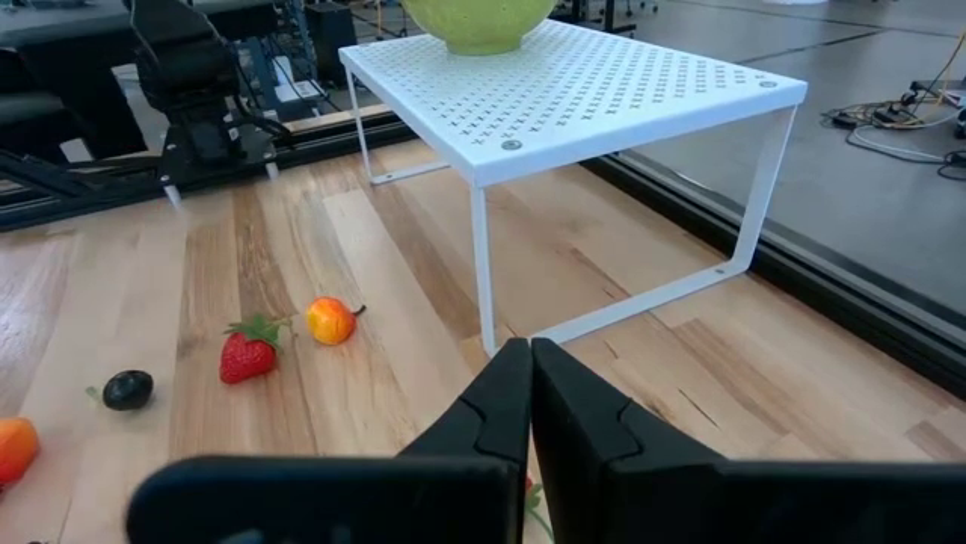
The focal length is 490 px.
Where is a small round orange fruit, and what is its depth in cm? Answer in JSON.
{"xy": [329, 318], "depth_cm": 32.6}
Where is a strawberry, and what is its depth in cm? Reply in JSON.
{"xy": [249, 348], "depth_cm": 30.3}
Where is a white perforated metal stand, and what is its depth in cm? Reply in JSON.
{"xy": [529, 111], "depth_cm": 28.0}
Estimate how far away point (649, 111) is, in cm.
27.1
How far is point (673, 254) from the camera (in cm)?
39.6
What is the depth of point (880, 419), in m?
0.261
